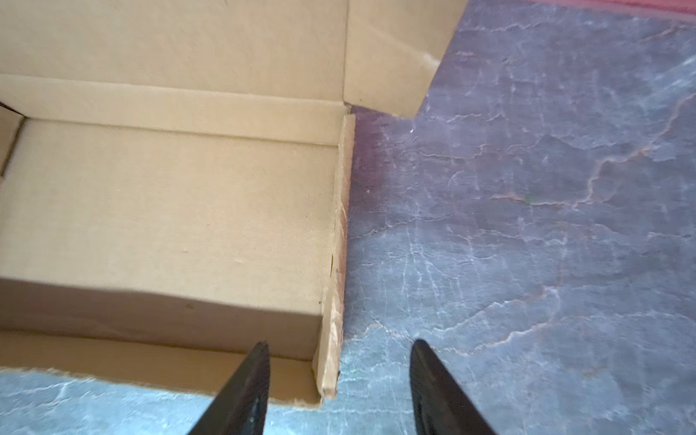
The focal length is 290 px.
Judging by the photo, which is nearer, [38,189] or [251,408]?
[251,408]

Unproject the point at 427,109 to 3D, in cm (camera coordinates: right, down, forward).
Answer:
(6.9, -8.8, 24.6)

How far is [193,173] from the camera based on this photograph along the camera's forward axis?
0.744ft

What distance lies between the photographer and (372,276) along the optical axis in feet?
0.728

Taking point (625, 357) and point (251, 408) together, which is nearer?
point (251, 408)

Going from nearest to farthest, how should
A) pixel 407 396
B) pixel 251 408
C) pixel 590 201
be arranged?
1. pixel 251 408
2. pixel 407 396
3. pixel 590 201

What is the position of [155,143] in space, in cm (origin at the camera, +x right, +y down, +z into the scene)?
(-16.2, -5.8, 22.9)

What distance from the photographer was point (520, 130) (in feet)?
0.809

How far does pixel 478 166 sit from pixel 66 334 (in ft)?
1.104

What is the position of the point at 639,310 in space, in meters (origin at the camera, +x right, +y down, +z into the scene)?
(0.218, 0.064, 0.228)

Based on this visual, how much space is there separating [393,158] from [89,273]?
0.821ft

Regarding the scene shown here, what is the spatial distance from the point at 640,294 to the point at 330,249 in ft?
0.777

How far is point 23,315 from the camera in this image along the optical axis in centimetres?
20.4

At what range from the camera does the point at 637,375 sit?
221 mm

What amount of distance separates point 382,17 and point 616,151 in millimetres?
250

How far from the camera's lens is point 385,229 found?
0.748ft

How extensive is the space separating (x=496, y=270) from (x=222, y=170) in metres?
0.229

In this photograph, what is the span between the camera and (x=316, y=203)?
0.228 metres

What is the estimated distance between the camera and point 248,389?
0.252 ft

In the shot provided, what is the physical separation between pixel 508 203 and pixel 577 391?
0.430ft

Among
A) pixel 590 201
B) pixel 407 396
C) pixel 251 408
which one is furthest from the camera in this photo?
pixel 590 201

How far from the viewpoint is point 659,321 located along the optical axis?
22.7 centimetres

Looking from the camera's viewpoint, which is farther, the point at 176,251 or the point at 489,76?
the point at 489,76
